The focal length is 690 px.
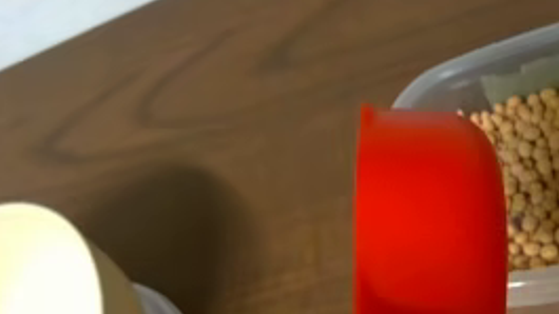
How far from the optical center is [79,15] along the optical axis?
0.57 m

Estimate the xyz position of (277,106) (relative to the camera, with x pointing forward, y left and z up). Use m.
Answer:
(0.452, 0.000, 0.032)

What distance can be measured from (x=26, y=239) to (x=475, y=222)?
0.32 m

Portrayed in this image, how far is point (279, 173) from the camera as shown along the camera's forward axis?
0.42 m

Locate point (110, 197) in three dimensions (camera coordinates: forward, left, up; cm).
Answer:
(48.7, 11.4, -2.9)

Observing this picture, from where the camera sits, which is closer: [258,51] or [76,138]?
[258,51]

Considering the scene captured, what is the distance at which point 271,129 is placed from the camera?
44.5 centimetres

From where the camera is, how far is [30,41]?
592 millimetres

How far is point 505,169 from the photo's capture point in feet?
0.98

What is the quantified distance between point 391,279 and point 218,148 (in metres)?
0.37

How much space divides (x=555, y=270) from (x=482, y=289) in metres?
0.17

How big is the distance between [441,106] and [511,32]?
10.5 centimetres

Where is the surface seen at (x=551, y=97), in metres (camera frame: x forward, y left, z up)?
(0.306, -0.125, 0.027)

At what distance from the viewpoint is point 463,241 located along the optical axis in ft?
0.32

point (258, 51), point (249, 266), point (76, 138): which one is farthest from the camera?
point (76, 138)

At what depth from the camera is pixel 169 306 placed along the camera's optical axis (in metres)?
0.39

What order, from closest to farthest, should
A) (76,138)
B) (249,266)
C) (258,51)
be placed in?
1. (249,266)
2. (258,51)
3. (76,138)

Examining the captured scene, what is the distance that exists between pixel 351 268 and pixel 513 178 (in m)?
0.11

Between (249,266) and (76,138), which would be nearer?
(249,266)

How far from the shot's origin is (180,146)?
47.6 cm

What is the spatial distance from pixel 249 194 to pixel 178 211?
0.174 ft

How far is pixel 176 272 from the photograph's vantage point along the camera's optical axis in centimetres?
42.7
